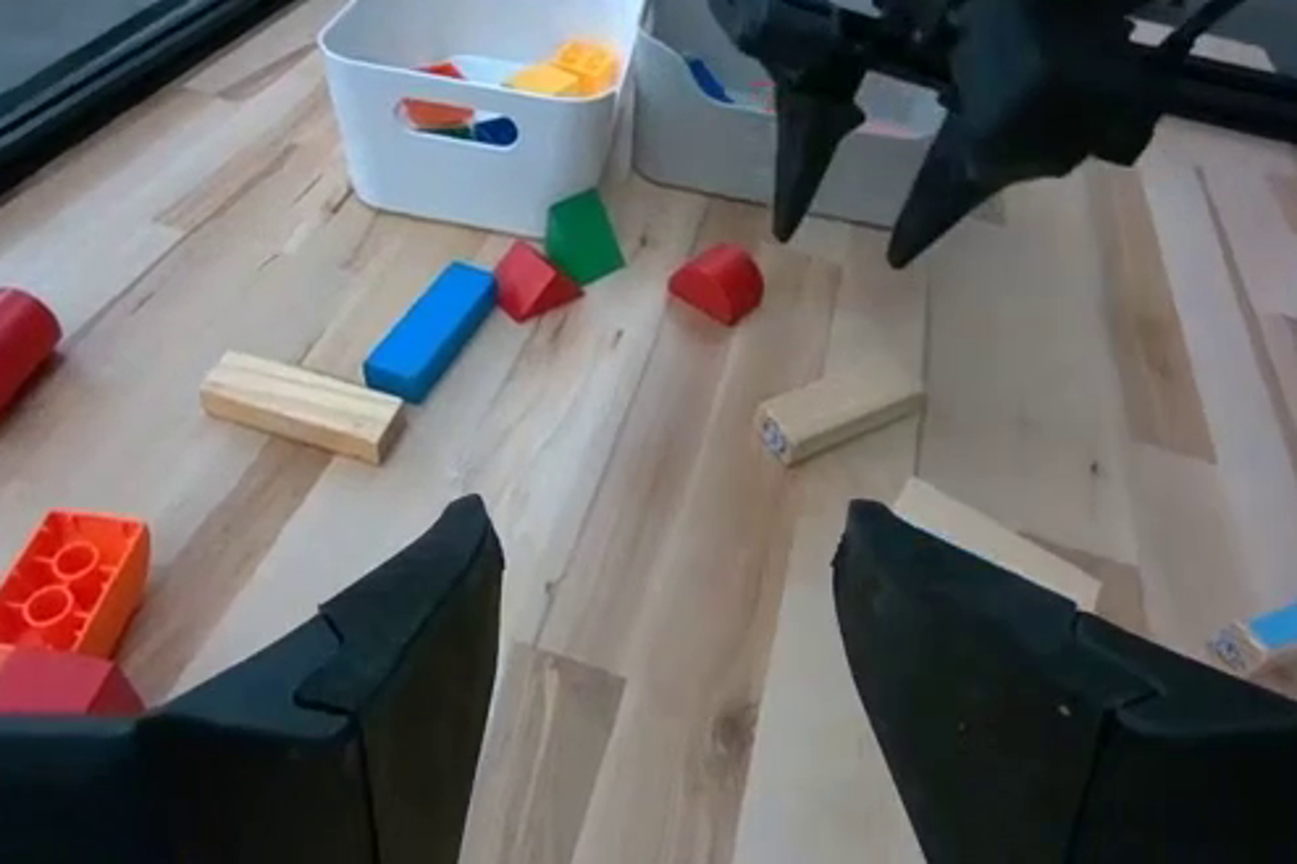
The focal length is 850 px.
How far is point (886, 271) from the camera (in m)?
0.447
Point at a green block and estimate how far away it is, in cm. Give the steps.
Location: (581, 245)
Endpoints: (565, 201), (594, 280)
Span in the image = √((594 − 565)² + (280 − 201)²) = 84 px
Physical span ≈ 4.0 cm
Distance from the camera = focal length × physical span ÷ span in the image = 850 × 4.0 ÷ 84 = 40.5 cm
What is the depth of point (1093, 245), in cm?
48.6
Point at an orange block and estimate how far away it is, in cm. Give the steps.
Location: (66, 597)
Endpoints: (17, 563), (122, 633)
Span in the image = √((122 − 17)² + (633 − 563)²) = 126 px
Physical span ≈ 3.9 cm
Distance from the camera = focal length × physical span ÷ span in the image = 850 × 3.9 ÷ 126 = 26.3 cm
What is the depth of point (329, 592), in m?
0.289
